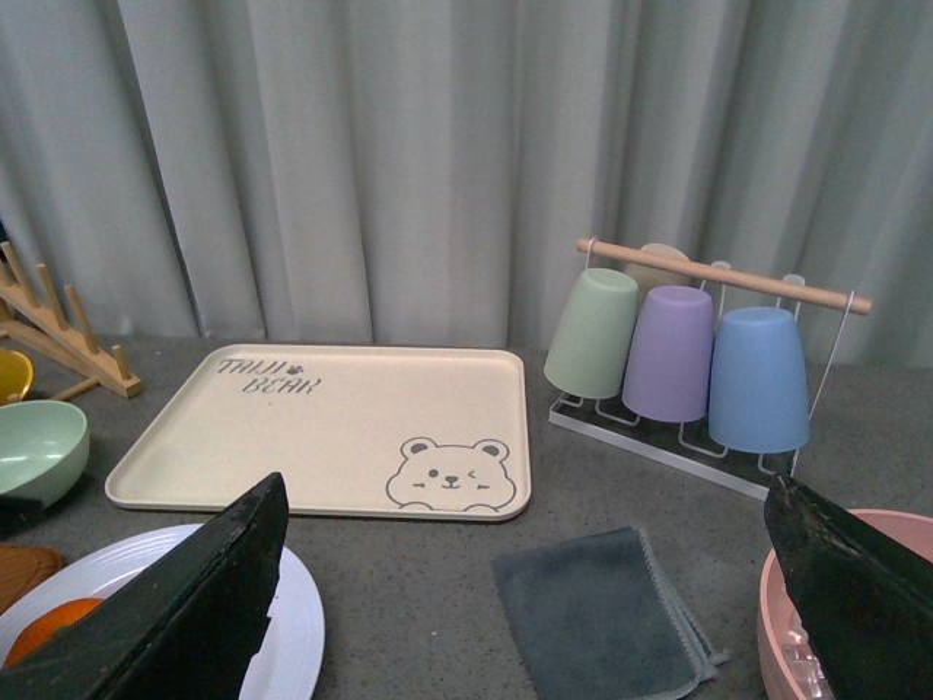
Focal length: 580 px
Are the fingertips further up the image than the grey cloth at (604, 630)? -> Yes.
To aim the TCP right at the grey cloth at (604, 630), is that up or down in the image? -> To be aimed dead at the grey cloth, I should move in my camera view down.
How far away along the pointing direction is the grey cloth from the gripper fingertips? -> The grey cloth lies ahead of the gripper tips, along the gripper axis, by 6.6 inches.
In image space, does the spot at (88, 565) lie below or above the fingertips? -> In the frame, the spot at (88, 565) is below the fingertips.
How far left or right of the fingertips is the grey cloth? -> The lateral offset of the grey cloth from the gripper fingertips is 3.3 inches to the right.
